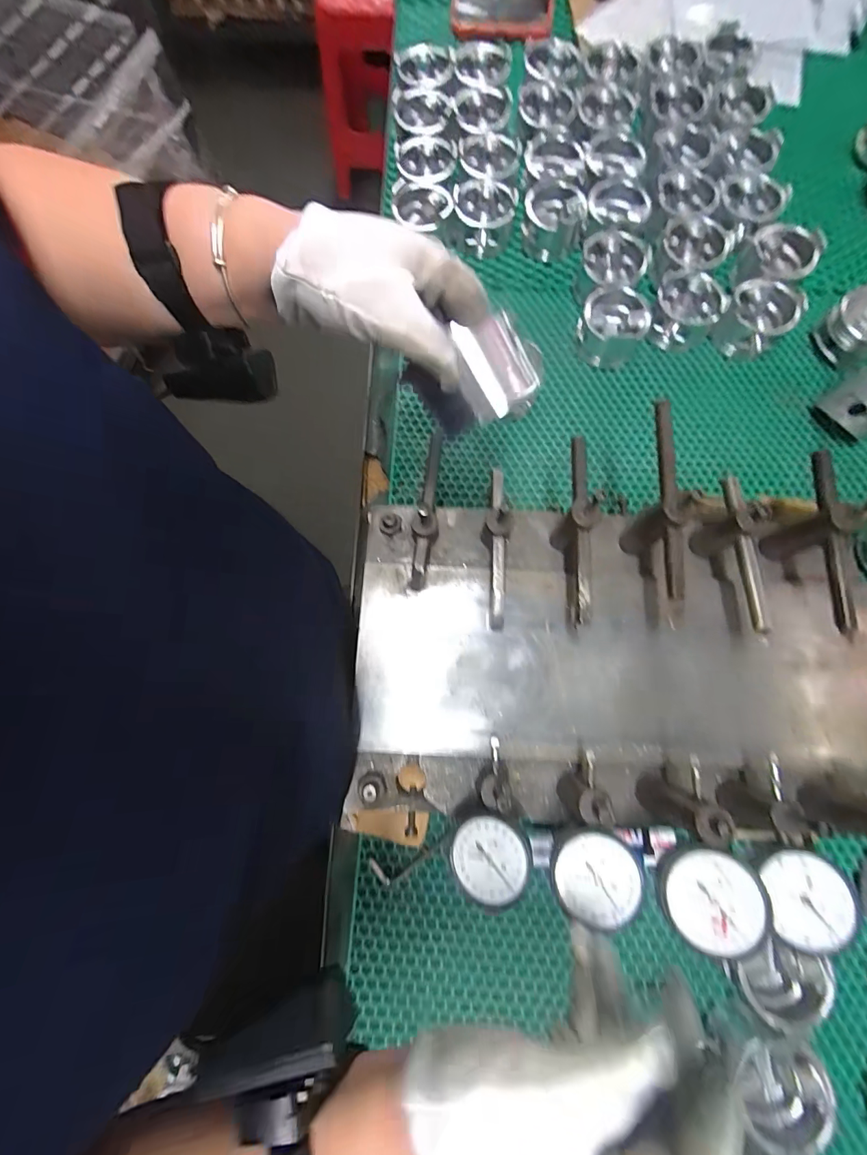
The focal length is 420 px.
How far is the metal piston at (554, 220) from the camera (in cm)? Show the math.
Opposite edges: (550, 177), (550, 263)
True size ≈ 11.4 cm
Size in the image = 263 - 177 = 86 px
Distance = focal length * true size / size in the image = 420 * 11.4 / 86 = 55.7 cm
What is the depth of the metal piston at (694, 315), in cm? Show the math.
Opposite edges: (687, 270), (687, 347)
True size ≈ 9.7 cm
Size in the image = 347 - 270 = 77 px
Distance = focal length * true size / size in the image = 420 * 9.7 / 77 = 52.9 cm
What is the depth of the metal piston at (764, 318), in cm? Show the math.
Opposite edges: (774, 281), (736, 359)
True size ≈ 10.9 cm
Size in the image = sqrt((774 - 736)^2 + (359 - 281)^2) = 87 px
Distance = focal length * true size / size in the image = 420 * 10.9 / 87 = 52.6 cm
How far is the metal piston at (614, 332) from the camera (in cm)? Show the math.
Opposite edges: (608, 285), (608, 369)
True size ≈ 10.5 cm
Size in the image = 369 - 285 = 84 px
Distance = focal length * true size / size in the image = 420 * 10.5 / 84 = 52.5 cm
